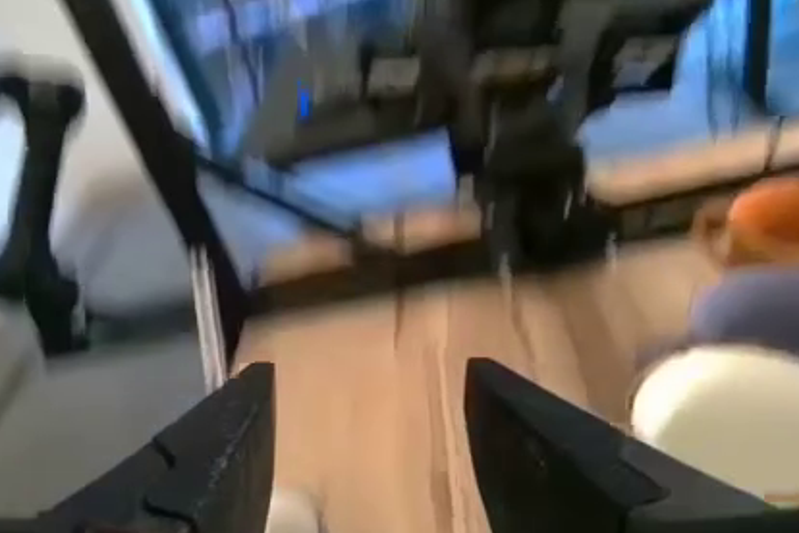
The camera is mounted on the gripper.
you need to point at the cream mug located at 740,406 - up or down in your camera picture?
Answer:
down
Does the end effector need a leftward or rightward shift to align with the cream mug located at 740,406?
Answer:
right
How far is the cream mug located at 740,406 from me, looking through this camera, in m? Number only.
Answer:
0.293
